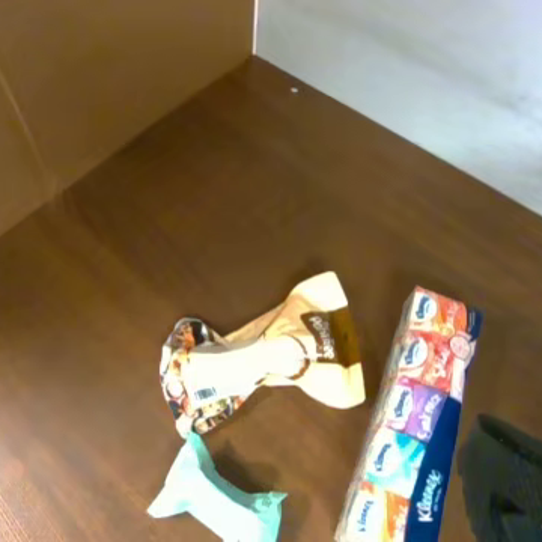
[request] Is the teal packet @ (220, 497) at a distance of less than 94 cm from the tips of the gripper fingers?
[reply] yes
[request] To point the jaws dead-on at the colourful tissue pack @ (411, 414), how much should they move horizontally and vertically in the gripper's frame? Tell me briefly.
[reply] Shift 18.0 cm to the right and 25.3 cm down.
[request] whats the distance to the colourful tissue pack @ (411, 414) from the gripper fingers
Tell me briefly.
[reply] That's about 42.2 cm.
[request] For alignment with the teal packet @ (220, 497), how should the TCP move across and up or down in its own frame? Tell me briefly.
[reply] It's 0.2 cm to the left and 30.0 cm down.
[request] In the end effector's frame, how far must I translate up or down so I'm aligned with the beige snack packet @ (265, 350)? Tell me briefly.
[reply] You'd move 23.0 cm down.
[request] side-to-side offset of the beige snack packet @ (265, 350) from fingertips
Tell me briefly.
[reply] Approximately 4.5 cm to the right.
